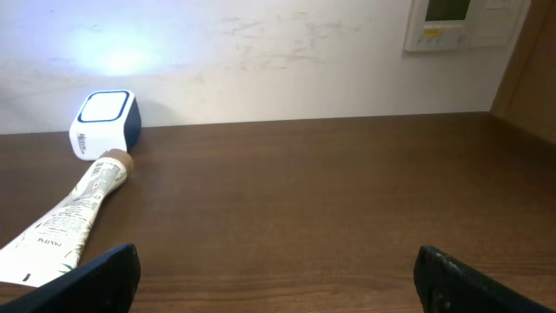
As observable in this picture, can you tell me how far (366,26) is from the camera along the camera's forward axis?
0.549m

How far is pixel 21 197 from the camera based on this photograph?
1.335 ft

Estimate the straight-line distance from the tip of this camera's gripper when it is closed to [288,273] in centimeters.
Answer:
21.1

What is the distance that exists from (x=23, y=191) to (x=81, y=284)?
0.483 meters

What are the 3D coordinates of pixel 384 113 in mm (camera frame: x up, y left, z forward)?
(97, -252, 652)

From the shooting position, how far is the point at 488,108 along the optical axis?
0.664 m

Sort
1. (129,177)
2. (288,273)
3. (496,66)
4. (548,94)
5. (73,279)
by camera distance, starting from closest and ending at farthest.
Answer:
(73,279)
(288,273)
(129,177)
(548,94)
(496,66)

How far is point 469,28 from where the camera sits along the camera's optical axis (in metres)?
0.560

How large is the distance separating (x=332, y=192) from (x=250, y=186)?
0.120 meters

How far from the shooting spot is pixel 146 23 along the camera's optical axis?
1.686 feet

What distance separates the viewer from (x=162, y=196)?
1.322 feet

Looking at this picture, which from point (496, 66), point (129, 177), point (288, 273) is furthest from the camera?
point (496, 66)

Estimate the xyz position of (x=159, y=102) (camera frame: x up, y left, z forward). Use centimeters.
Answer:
(11.3, 24.6, 59.5)

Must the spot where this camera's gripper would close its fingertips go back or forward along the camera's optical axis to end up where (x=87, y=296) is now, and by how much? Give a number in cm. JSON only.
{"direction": "back", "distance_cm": 2.4}

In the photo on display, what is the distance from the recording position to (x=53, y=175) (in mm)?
459

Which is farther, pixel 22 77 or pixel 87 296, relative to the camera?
pixel 22 77

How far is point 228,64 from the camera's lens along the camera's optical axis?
567 millimetres

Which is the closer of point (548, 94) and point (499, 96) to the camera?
point (548, 94)

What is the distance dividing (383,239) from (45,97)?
674mm

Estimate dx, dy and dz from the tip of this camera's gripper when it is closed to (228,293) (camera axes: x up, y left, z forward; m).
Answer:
(-0.097, 0.045, 0.174)

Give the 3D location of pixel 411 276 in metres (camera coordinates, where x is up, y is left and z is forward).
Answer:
(-0.122, -0.136, 0.280)

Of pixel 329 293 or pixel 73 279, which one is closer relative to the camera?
pixel 73 279

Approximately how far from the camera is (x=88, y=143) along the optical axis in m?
0.471

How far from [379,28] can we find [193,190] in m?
0.466

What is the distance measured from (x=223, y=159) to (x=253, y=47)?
0.762 feet

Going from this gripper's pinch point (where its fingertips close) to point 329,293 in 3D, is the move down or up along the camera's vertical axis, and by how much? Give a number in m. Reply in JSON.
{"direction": "down", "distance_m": 0.096}

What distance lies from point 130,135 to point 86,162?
3.40 inches
